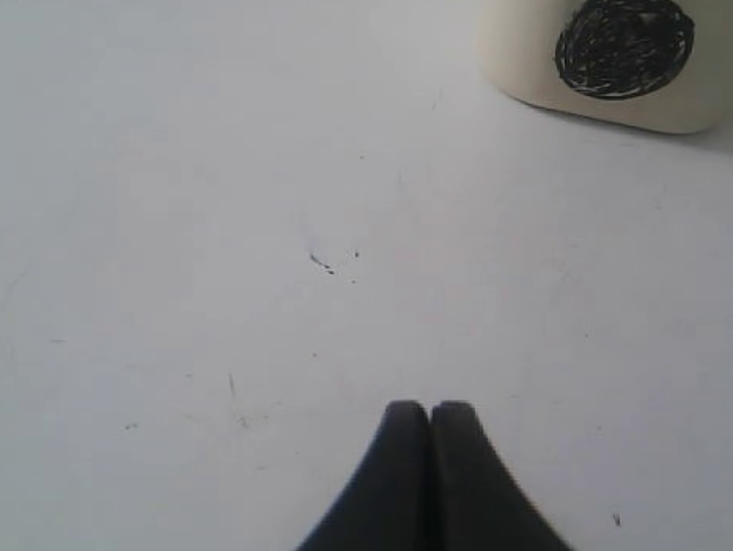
### how far away is the spot at pixel (360,424) from the camera in this shot
[centimetres] Number only.
25.7

### Where in the image can you see the circle bin? It may not be in the frame, in which case answer "None".
(640,19)

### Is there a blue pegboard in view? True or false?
false

